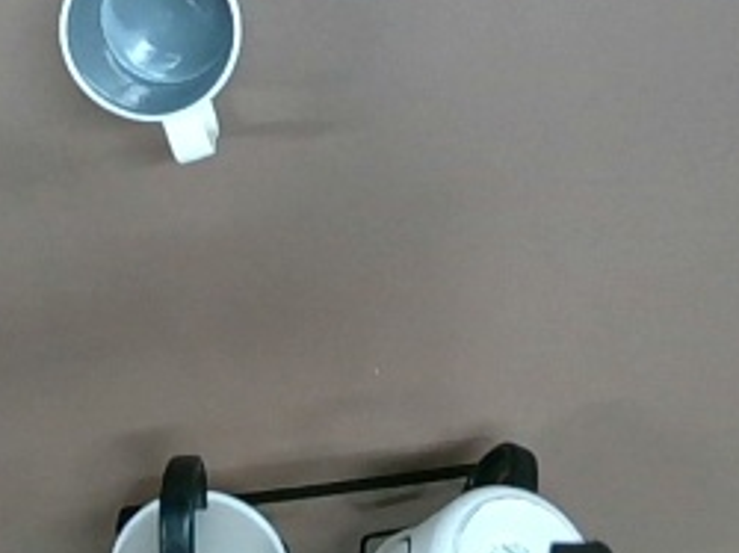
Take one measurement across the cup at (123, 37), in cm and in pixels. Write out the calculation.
Physical size ≈ 8.9 cm
Edge pixels: (61, 22), (233, 65)
Apparent size = √((233 − 61)² + (65 − 22)²) = 177 px
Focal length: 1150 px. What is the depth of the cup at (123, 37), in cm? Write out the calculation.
Distance from the camera = focal length × physical size ÷ apparent size = 1150 × 8.9 ÷ 177 = 57.8 cm
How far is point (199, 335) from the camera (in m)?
0.64
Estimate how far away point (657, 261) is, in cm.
62.9
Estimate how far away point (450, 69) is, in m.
0.61
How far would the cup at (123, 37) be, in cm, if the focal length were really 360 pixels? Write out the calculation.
Distance from the camera = focal length × physical size ÷ apparent size = 360 × 8.9 ÷ 177 = 18.1 cm
